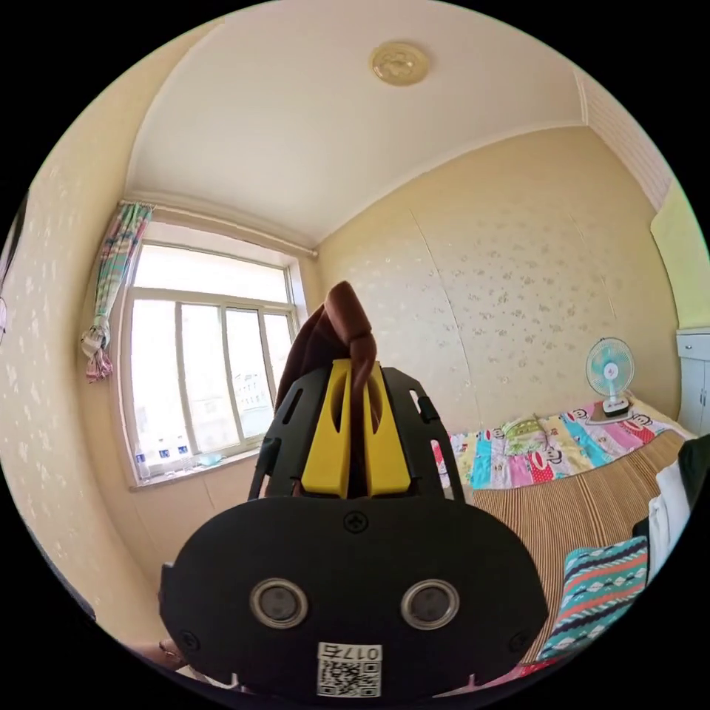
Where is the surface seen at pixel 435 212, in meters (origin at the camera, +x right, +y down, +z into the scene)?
(0.823, -1.443, 1.616)

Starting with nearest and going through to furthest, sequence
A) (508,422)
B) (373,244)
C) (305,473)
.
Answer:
1. (305,473)
2. (508,422)
3. (373,244)

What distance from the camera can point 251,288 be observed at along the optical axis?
215.8cm

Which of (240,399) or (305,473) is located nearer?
(305,473)

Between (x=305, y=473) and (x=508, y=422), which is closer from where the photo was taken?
(x=305, y=473)

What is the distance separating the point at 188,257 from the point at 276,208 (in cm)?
109.9

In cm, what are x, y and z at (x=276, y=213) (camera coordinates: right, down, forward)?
(-86.4, -170.0, 194.2)

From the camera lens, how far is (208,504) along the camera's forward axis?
3.365 feet

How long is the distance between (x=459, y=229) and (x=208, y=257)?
2.56m

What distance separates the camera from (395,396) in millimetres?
89

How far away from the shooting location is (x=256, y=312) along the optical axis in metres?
2.12

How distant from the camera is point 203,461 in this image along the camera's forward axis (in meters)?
1.20

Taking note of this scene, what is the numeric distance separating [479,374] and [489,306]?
0.56 metres

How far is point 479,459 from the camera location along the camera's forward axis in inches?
42.82

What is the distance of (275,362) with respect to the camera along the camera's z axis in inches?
83.92

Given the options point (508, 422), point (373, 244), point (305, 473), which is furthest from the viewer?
point (373, 244)

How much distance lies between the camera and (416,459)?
6.4 centimetres

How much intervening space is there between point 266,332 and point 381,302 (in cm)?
128.0

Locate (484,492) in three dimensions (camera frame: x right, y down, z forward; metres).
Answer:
(0.663, 0.652, 0.782)

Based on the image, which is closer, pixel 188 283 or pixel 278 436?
pixel 278 436

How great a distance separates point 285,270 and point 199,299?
1.26 m

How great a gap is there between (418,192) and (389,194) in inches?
15.02

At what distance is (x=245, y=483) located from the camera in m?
1.30
